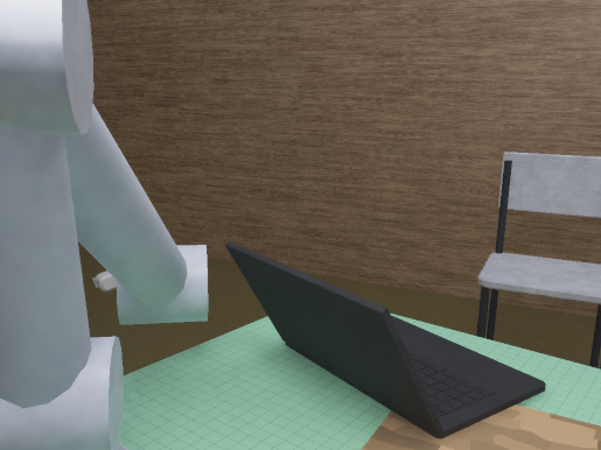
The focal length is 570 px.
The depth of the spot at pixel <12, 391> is 429 mm.
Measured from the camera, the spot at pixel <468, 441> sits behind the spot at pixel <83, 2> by 249 mm.
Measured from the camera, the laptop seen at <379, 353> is 597 mm away.
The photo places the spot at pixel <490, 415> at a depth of 670 mm.
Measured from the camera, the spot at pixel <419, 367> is 767 mm away.
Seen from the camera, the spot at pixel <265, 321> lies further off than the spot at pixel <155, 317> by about 219 mm.
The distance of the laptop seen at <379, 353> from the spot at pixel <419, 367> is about 195 mm.
